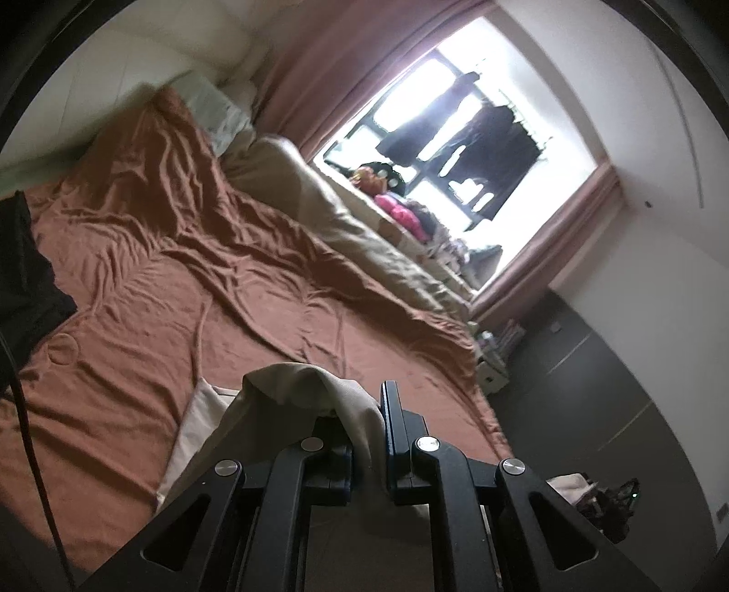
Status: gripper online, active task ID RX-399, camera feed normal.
Prompt: Depth order question: does the spot located at (346, 214) come after the spot located at (292, 383) going away from the camera? Answer in JSON.
Response: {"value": true}

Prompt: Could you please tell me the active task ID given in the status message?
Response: The active task ID is RX-399.

Prompt: Please determine whether the spot at pixel (454, 268) is closer to the camera than the rust-brown bedspread located at (237, 255). Answer in JSON.
Response: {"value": false}

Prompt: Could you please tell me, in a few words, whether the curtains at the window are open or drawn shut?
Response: They are open

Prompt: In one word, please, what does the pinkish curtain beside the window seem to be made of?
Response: Fabric

Prompt: What's the camera's distance to the spot at pixel (286, 244)? (in feet) Answer in JSON.
Response: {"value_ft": 3}

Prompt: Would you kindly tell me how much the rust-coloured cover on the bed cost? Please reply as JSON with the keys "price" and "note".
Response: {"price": null, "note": "The price can't be told from the photo."}

